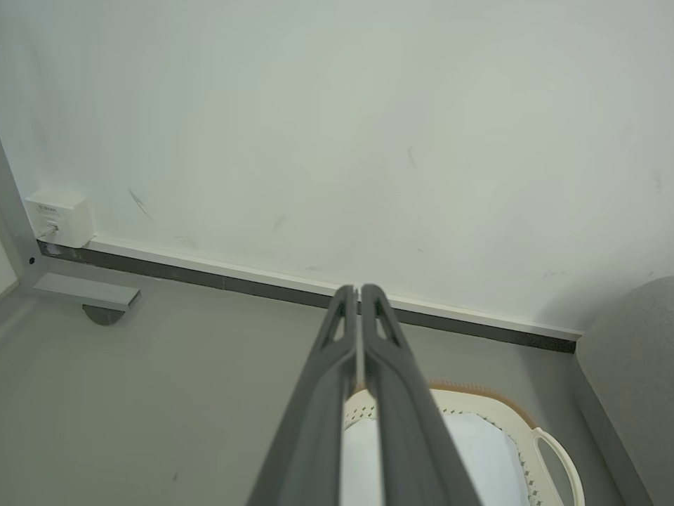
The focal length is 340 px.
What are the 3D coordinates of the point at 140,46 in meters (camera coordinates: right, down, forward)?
(-0.293, -0.309, 0.522)

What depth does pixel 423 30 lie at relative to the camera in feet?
1.576

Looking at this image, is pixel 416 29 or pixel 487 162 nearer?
pixel 416 29

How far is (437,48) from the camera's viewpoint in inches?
19.31

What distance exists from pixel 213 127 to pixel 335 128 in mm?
201

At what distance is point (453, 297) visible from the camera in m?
0.736

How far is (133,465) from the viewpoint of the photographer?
0.459 metres

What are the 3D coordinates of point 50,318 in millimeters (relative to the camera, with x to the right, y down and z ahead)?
(-520, 119, 621)

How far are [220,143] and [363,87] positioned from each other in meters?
0.255

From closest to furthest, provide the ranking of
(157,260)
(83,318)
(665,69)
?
(665,69) < (83,318) < (157,260)

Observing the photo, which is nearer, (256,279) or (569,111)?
(569,111)

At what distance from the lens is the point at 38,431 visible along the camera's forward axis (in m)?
0.470

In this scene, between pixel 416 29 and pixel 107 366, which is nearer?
pixel 416 29

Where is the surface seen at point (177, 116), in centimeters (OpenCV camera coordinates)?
(-26.0, -22.3, 57.3)

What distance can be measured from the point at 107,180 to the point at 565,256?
892 millimetres

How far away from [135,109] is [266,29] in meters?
0.256

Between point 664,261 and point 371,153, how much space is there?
0.632 meters

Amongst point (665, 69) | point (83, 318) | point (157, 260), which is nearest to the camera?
point (665, 69)

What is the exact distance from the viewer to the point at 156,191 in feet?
2.135

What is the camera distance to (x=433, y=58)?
0.498 m

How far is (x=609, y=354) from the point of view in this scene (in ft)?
1.834

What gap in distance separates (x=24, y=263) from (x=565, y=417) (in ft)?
3.344

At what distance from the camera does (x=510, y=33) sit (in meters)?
0.472
